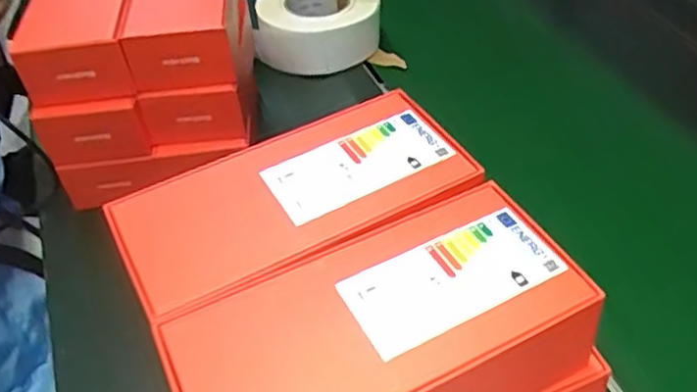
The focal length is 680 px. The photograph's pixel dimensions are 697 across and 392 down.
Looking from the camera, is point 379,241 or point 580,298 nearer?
point 580,298

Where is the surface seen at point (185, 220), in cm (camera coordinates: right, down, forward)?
(-9.2, 1.5, 40.1)

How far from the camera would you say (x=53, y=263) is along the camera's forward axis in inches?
27.54

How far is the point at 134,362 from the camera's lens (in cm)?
58.5

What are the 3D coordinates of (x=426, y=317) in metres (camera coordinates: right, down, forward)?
(0.034, 0.052, 0.292)

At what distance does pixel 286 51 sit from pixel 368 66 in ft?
0.329

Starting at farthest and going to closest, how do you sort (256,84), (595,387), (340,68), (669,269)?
(669,269)
(340,68)
(256,84)
(595,387)

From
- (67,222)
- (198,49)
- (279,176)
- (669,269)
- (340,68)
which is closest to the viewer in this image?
(279,176)

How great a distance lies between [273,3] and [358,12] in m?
0.112

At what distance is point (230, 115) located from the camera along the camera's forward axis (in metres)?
0.662

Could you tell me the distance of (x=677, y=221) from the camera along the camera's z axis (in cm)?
118.4

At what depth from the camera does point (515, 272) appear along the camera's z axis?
30.6 cm

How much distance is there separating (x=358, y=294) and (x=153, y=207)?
14.0cm

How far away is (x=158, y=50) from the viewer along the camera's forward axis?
1.989 feet

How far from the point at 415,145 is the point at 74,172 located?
40.6 centimetres

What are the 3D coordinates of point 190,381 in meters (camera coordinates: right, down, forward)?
(-0.069, 0.082, 0.304)

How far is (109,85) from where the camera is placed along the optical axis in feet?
2.023

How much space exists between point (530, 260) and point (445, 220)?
0.049 m

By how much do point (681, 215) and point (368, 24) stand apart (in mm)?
705

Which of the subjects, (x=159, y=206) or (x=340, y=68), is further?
(x=340, y=68)

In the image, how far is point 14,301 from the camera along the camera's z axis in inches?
28.59

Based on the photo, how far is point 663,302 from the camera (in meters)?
1.134
